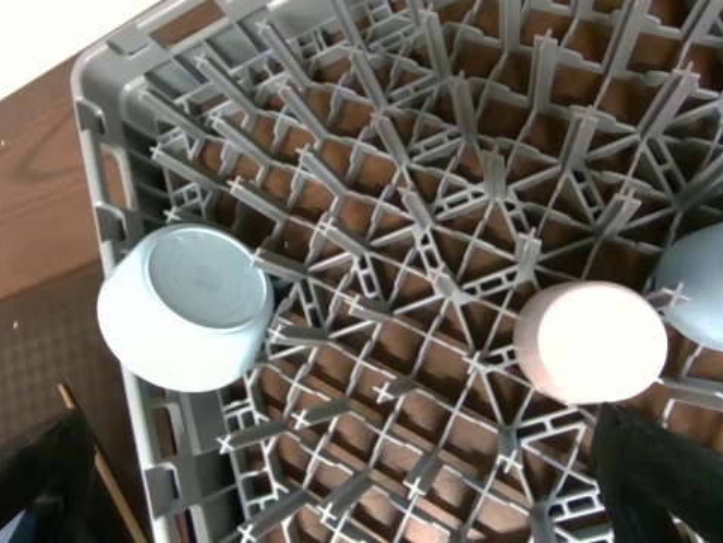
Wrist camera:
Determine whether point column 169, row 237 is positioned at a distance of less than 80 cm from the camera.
yes

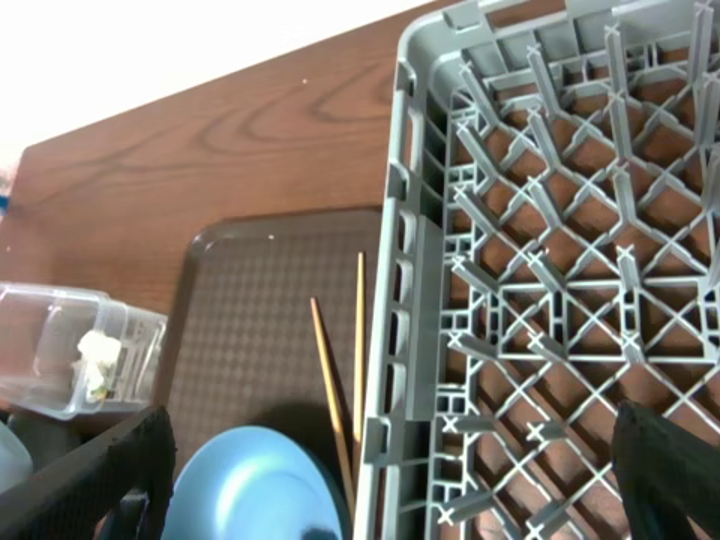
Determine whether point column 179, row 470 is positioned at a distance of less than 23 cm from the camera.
no

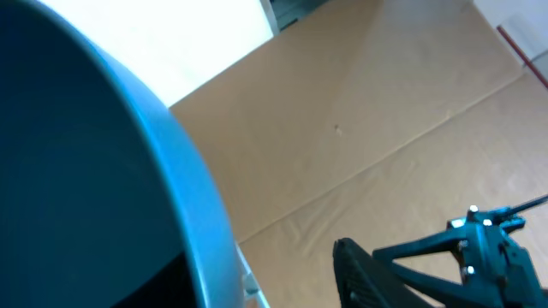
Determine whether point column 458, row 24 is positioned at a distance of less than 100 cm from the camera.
yes

